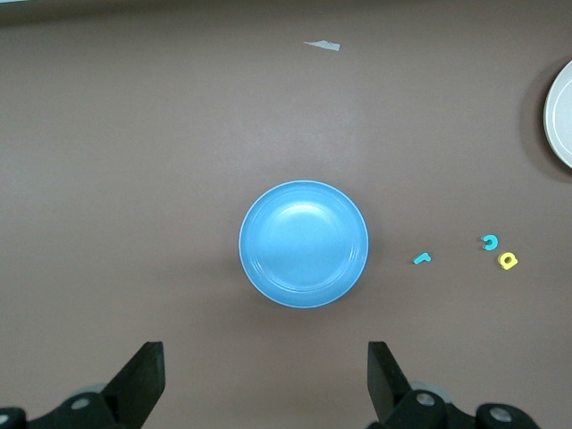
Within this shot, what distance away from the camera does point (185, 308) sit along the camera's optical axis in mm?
563

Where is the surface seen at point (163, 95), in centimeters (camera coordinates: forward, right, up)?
(53.2, -19.4, 19.0)

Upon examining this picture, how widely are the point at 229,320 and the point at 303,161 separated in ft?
0.929

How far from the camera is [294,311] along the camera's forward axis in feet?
1.844

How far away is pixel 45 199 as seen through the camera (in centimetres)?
54.9

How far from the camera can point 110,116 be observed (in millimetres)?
536

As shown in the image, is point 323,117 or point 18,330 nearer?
point 323,117

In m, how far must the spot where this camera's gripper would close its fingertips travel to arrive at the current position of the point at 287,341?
0.426

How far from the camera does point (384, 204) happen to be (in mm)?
545

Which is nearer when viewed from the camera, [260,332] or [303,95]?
[303,95]

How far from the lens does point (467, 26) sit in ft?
1.704

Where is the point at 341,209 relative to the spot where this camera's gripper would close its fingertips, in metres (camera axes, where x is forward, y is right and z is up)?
(0.369, 0.092, 0.076)

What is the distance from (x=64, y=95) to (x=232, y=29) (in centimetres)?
28.0

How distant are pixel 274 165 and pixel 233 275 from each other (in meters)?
0.187

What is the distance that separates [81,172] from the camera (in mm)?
544

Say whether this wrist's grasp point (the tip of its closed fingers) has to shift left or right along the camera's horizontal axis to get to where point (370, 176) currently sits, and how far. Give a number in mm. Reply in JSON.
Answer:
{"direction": "right", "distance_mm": 138}

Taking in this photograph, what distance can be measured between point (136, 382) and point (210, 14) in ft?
1.792

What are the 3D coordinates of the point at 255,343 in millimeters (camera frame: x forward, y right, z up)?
(568, -55, -206)

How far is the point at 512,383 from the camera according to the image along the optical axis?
1.870 ft

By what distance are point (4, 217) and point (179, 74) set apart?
36.3cm

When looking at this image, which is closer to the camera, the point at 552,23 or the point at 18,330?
the point at 552,23

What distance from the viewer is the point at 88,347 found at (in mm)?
571

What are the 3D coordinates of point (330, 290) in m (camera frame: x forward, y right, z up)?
(0.541, 0.065, -0.112)

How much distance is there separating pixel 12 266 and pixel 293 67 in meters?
0.554

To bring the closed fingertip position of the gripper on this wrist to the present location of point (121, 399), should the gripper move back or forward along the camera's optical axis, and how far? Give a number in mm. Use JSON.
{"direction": "back", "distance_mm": 50}
